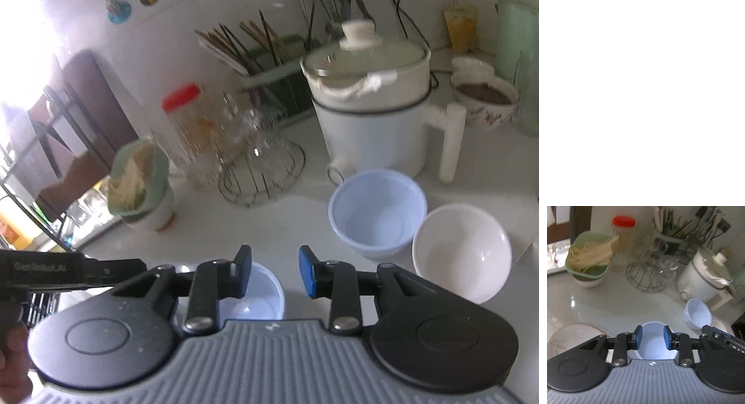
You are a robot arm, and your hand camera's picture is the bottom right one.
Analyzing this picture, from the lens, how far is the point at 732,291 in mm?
551

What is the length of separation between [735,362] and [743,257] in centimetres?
110.9

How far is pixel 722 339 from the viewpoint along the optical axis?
0.507ft

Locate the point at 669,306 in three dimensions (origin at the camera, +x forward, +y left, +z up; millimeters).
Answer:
(405, -83, -5)

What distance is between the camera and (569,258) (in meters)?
0.25

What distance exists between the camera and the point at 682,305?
1.405 ft

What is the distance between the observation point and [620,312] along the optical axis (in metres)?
0.34

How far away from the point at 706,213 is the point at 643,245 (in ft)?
1.29

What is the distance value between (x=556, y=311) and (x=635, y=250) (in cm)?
32.9

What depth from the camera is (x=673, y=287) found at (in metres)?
0.46

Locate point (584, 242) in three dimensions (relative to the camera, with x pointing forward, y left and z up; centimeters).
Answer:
(26.5, 18.0, 17.6)

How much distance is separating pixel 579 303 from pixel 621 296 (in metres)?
0.14

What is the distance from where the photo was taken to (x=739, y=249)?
0.69m

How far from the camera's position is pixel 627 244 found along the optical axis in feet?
1.21

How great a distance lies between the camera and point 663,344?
0.32 m

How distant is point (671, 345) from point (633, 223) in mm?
434

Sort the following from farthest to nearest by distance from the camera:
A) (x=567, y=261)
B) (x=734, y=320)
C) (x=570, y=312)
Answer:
(x=734, y=320) > (x=570, y=312) > (x=567, y=261)

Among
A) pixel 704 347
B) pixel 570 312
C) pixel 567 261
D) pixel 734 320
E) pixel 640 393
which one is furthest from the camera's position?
pixel 734 320

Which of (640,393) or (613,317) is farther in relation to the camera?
(613,317)

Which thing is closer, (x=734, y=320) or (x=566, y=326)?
(x=566, y=326)

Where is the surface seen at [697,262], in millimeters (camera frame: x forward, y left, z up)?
(343, -171, 145)

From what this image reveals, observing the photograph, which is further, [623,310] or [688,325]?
[688,325]

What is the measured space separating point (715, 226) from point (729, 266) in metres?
0.62
